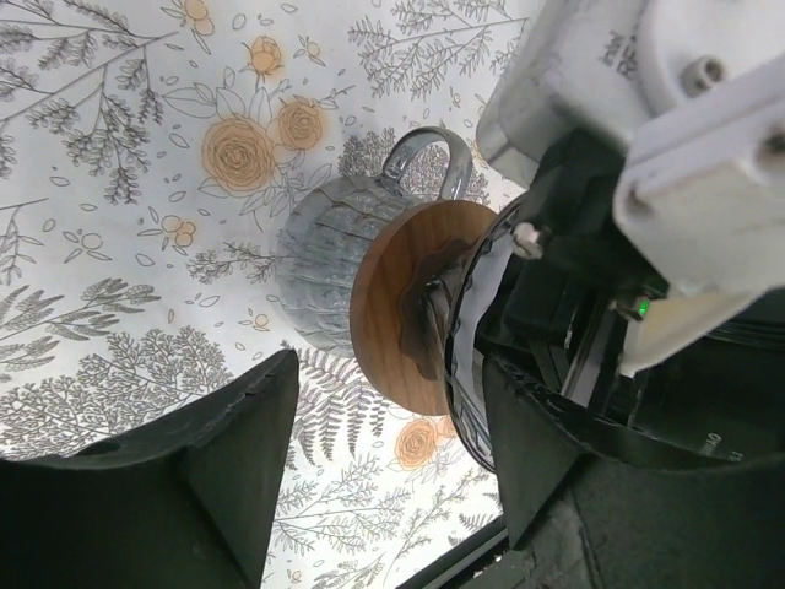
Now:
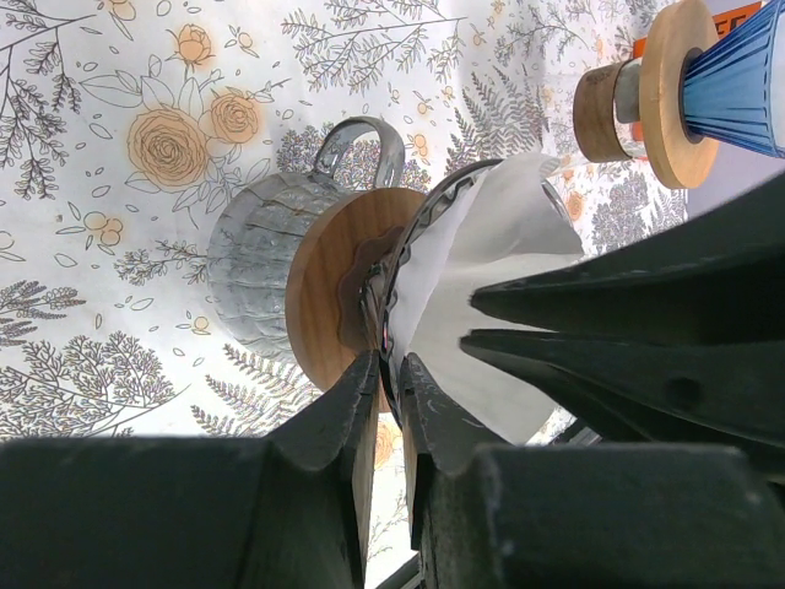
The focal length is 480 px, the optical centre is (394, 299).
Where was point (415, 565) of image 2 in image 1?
[453, 555]
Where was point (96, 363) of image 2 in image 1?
[167, 354]
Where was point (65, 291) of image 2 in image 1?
[143, 288]
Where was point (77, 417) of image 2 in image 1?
[150, 402]
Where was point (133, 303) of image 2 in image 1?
[201, 300]
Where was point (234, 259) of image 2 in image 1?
[298, 257]
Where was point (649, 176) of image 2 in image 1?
hidden
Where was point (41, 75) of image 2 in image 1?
[129, 90]
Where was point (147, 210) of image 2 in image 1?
[217, 214]
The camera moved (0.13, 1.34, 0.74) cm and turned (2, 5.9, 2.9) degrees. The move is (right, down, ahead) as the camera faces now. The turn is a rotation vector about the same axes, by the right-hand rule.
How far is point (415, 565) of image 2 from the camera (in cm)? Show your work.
Match in image 1: (453, 555)
Lens distortion: small
Corrected for the turn = (453, 555) rotated by (-2, -5.9, -2.9) degrees = (417, 572)
Disparity in y = 572 - 565 = 7 px, too small to triangulate
Estimated depth ≈ 39.5 cm
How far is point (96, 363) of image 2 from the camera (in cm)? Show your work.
Match in image 1: (167, 354)
Lens distortion: small
Corrected for the turn = (167, 354) rotated by (-2, -5.9, -2.9) degrees = (106, 388)
Disparity in y = 388 - 363 = 25 px
Pixels from centre = 388 - 299 = 89 px
Depth = (focal length * move down - pixels from centre * move ahead) / disparity = (480 * 1.34 - 89 * 0.74) / 25 = (643.2 - 65.86) / 25 = 577.34 / 25 = 23.1 cm
